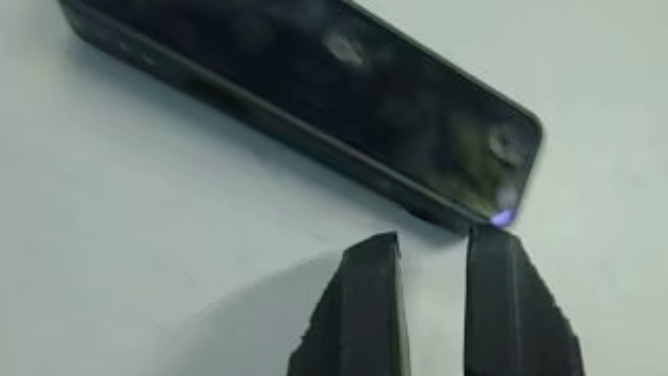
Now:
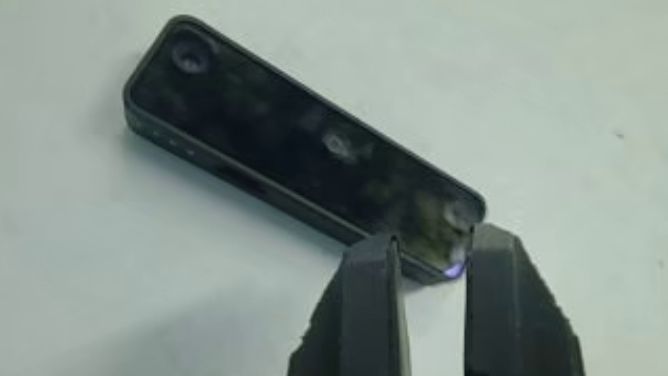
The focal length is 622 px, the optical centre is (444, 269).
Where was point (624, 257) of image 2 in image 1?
out of view
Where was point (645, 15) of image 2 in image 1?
out of view
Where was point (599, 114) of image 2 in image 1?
out of view
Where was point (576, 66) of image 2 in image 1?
out of view
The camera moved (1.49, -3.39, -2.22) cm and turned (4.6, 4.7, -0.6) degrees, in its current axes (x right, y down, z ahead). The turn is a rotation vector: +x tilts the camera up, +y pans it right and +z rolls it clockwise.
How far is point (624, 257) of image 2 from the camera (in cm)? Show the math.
Same point in image 1: out of view, so can't triangulate
Depth ≈ 21.1 cm
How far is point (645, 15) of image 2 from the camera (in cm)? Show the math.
Same point in image 1: out of view, so can't triangulate
Depth ≈ 23.9 cm
